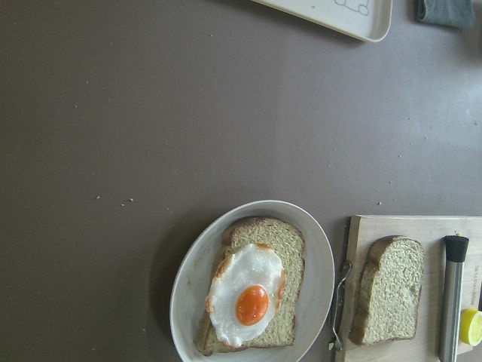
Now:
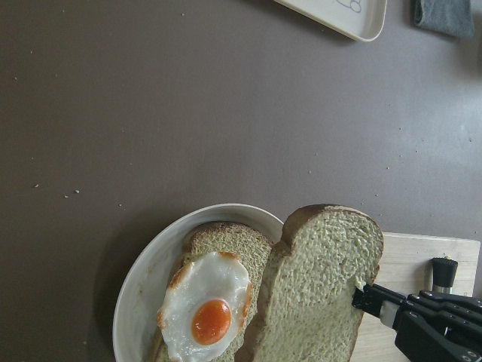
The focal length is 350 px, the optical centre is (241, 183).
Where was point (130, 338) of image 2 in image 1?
[184, 323]
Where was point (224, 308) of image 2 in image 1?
[262, 292]
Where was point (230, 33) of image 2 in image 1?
[252, 46]
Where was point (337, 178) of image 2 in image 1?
[353, 169]
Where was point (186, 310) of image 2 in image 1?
[230, 296]
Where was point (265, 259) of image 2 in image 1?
[295, 247]
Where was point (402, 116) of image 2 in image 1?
[410, 107]
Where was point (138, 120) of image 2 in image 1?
[178, 132]
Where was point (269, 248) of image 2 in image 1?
[298, 238]
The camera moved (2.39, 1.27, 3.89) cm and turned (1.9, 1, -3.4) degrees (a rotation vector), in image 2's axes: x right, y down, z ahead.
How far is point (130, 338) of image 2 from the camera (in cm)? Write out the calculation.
Same point in image 1: (184, 323)
Lens distortion: small
Without the rotation = (184, 323) rotated by (-1.9, -1, 3.4) degrees = (168, 333)
Shift in x = 168 - 130 = 38 px
Pixels from centre = 168 - 241 = -73 px
Depth = (focal length · move right - pixels from centre · move ahead) / shift = (350 · 2.39 - (-73) · 3.89) / 38 = (836.5 - (-283.97)) / 38 = 1120.47 / 38 = 29.5 cm
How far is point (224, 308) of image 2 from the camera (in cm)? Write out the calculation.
Same point in image 1: (262, 292)
Lens distortion: small
Without the rotation = (262, 292) rotated by (-1.9, -1, 3.4) degrees = (249, 306)
Shift in x = 249 - 224 = 25 px
Pixels from centre = 249 - 241 = 8 px
Depth = (focal length · move right - pixels from centre · move ahead) / shift = (350 · 2.39 - 8 · 3.89) / 25 = (836.5 - 31.12) / 25 = 805.38 / 25 = 32.2 cm
